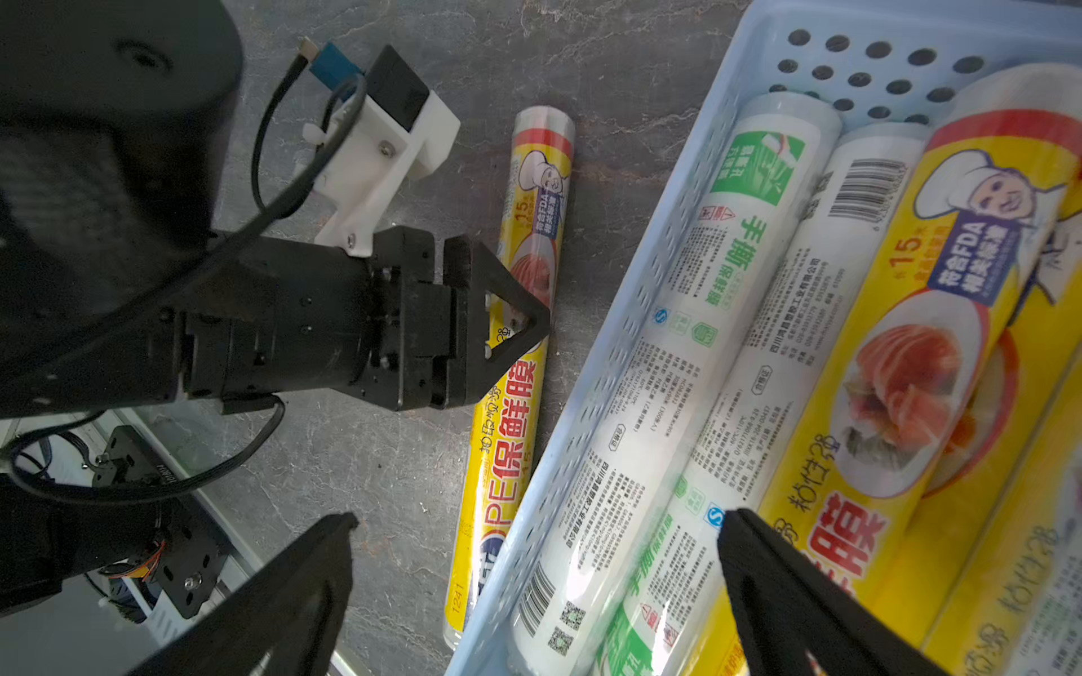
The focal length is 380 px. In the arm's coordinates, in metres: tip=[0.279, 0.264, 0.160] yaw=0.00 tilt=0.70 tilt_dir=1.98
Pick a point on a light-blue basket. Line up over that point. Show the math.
Light-blue basket: at (975, 36)
Where the gripper would land: (601, 472)
Error right in the image ≈ 0.148 m
Error up in the image ≈ 0.158 m
Image right, in the arm's axes = (cos(yaw), sin(yaw)) = (cos(0.00), sin(0.00)) = (1.000, 0.000)
Image up, in the arm's axes = (-sin(yaw), cos(yaw)) = (0.000, 1.000)
Move = error right · image right + error up · image up = 0.148 · (1.000, 0.000) + 0.158 · (0.000, 1.000) = (0.148, 0.158) m
Target = tip + move = (0.279, 0.264) + (0.148, 0.158) = (0.427, 0.422) m
Length of the move = √(0.148² + 0.158²) = 0.216 m
Already lined up (within 0.02 m)? 0.216 ≥ 0.02, so no
